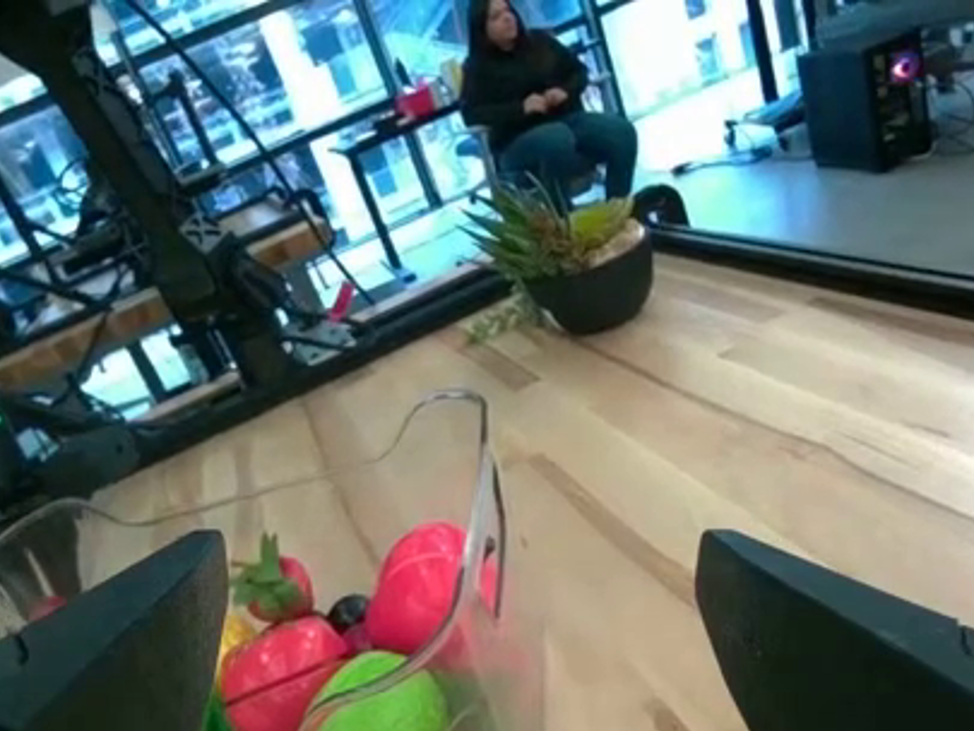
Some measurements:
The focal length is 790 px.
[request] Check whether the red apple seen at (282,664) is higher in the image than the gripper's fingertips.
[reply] No
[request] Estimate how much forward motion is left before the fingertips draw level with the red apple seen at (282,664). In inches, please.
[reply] 6.1 inches
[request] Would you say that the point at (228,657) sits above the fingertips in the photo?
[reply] No
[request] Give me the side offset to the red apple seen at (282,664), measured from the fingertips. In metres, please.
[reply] Left: 0.059 metres
